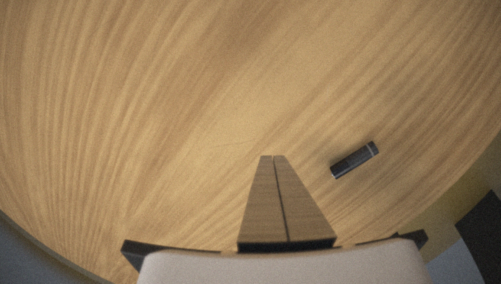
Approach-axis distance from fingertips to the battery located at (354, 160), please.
Depth-wise, along the approach, the battery located at (354, 160) lies in front of the fingers by 51 millimeters.
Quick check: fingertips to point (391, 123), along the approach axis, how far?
For the fingertips to be even with point (391, 123), the arm must advance 62 millimeters.
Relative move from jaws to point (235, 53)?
To land the fingertips on point (235, 53), translate the gripper 24 millimeters to the left, 49 millimeters up and 55 millimeters forward.
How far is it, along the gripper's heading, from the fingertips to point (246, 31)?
In the pointing direction, the distance still to close between the jaws and point (246, 31) is 55 millimeters.
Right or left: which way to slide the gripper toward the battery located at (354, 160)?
Relative to my fingers, the battery located at (354, 160) is on my right.
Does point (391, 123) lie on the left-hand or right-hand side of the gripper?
Compared with the jaws, point (391, 123) is off to the right.
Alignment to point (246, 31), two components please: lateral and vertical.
The sideways and vertical offset from the gripper's axis to point (246, 31) is 16 millimeters to the left and 65 millimeters up.
